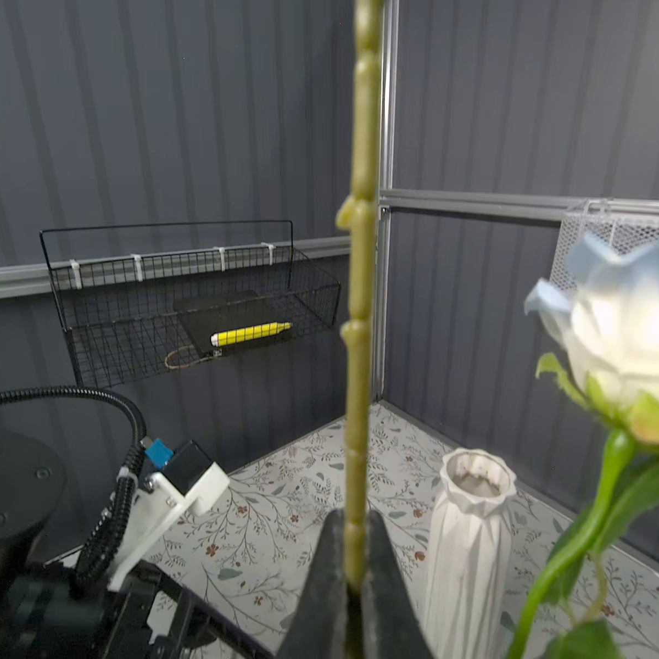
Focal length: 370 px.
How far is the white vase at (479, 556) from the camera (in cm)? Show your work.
Real size ≈ 7.5 cm
Edges: (428, 550), (509, 561)
Size in the image = √((509 − 428)² + (561 − 550)²) = 82 px
Depth = focal length × real size ÷ size in the image = 370 × 7.5 ÷ 82 = 33.8 cm
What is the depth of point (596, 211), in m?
0.510
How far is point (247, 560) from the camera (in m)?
0.529
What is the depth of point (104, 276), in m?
0.513
